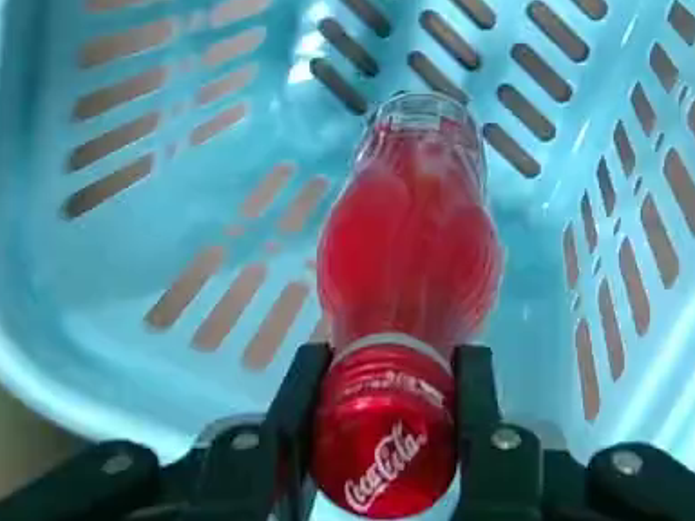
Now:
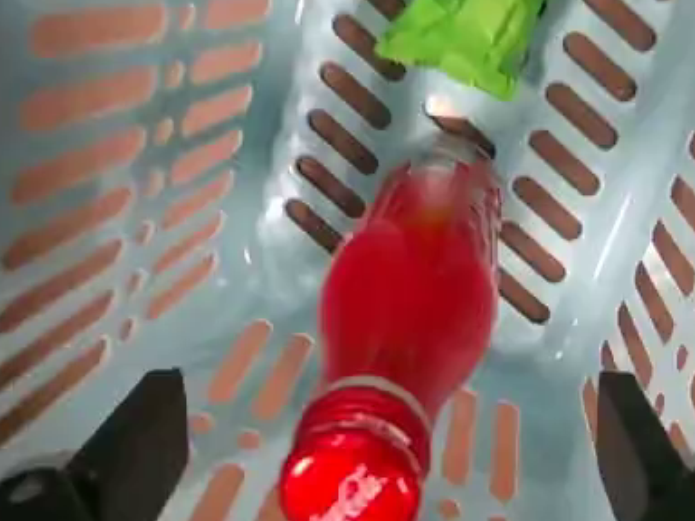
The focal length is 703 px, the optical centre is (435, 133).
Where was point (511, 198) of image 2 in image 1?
[509, 63]
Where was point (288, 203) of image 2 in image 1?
[312, 62]
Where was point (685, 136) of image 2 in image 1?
[665, 6]
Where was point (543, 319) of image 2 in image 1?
[535, 174]
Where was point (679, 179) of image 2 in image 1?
[656, 44]
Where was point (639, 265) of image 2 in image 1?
[618, 122]
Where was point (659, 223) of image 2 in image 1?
[637, 84]
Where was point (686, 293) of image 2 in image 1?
[649, 137]
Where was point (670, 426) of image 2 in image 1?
[623, 242]
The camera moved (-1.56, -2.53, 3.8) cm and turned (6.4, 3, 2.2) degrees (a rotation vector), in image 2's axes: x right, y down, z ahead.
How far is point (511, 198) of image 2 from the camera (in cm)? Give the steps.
Same point in image 1: (509, 63)
Lens distortion: small
Without the rotation = (509, 63) rotated by (-6.4, -3, -2.2) degrees = (470, 140)
Disparity in y = 140 - 198 = -58 px
Pixels from centre = 140 - 133 = 7 px
Depth = (focal length * move down - pixels from centre * move ahead) / disparity = (703 * (-2.53) - 7 * 3.8) / (-58) = (-1778.59 - 26.6) / (-58) = -1805.19 / (-58) = 31.1 cm
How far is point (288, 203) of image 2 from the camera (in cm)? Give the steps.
Same point in image 1: (312, 62)
Lens distortion: small
Without the rotation = (312, 62) rotated by (-6.4, -3, -2.2) degrees = (273, 146)
Disparity in y = 146 - 203 = -57 px
Pixels from centre = 146 - 133 = 13 px
Depth = (focal length * move down - pixels from centre * move ahead) / disparity = (703 * (-2.53) - 13 * 3.8) / (-57) = (-1778.59 - 49.4) / (-57) = -1827.99 / (-57) = 32.1 cm
